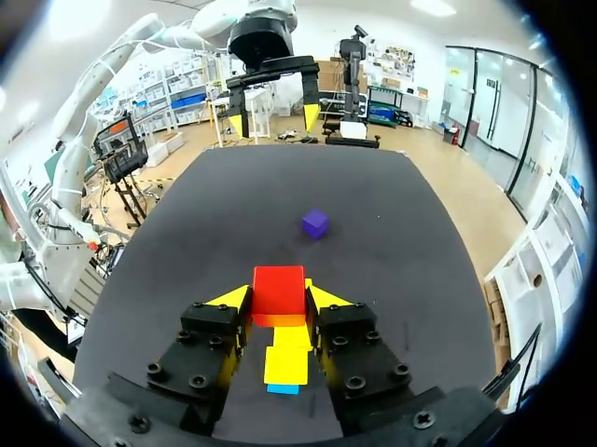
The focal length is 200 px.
### Please work out how wide the purple cube at (315, 221) is.
0.041 metres

### If I'm looking through this camera, how far away is the purple cube at (315, 221)?
0.301 metres

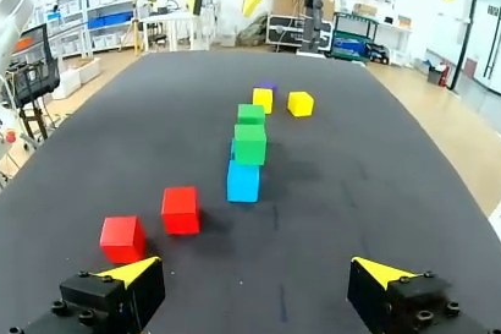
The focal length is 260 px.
### Please work out how wide the green cube at (248, 136) is.
0.030 metres

### If I'm looking through this camera, how far away is the yellow cube at (262, 94)?
0.401 metres

